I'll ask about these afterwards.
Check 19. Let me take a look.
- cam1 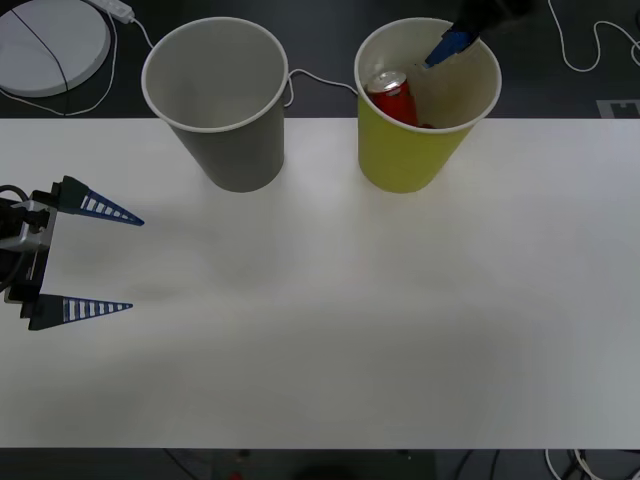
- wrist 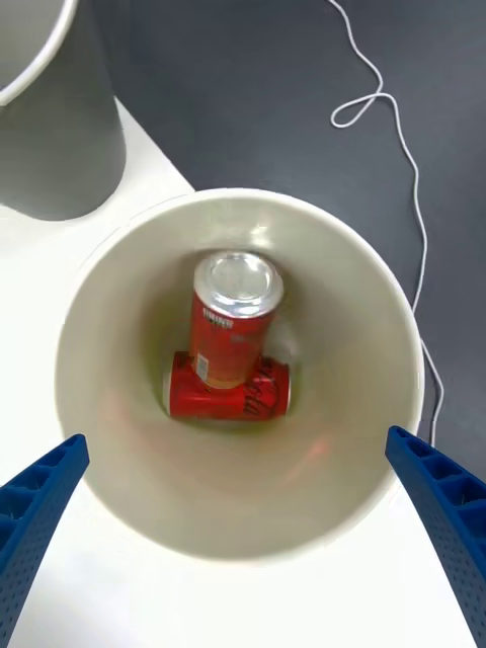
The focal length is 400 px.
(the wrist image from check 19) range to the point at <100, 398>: 10.6 in
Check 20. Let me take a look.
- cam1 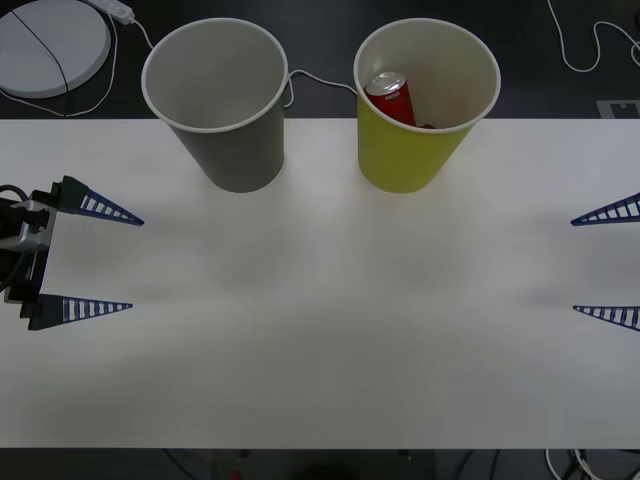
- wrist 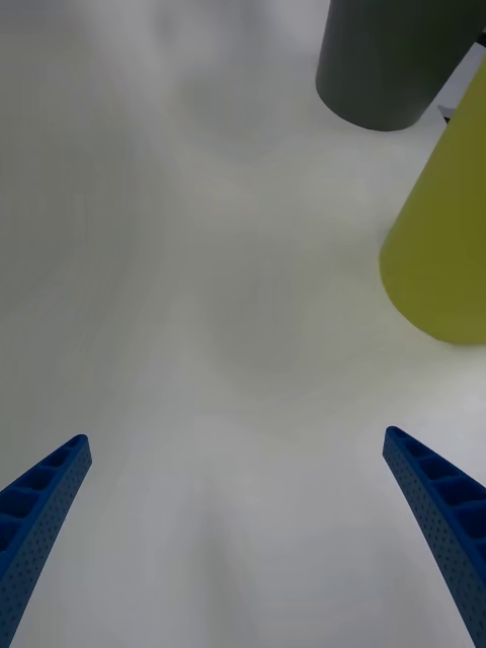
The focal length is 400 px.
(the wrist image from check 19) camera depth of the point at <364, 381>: 11.3 in
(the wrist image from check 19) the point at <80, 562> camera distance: 17.1 in
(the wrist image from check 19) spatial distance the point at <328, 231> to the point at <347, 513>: 6.3 in
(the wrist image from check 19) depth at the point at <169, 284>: 12.5 in
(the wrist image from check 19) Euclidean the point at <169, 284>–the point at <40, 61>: 6.3 in
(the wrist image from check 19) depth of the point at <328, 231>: 9.0 in
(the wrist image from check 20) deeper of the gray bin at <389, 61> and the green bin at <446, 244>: the gray bin
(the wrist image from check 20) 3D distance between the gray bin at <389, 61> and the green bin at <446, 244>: 10.6 in
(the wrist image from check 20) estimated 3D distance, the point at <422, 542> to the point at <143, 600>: 8.8 in
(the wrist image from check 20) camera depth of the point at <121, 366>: 13.6 in
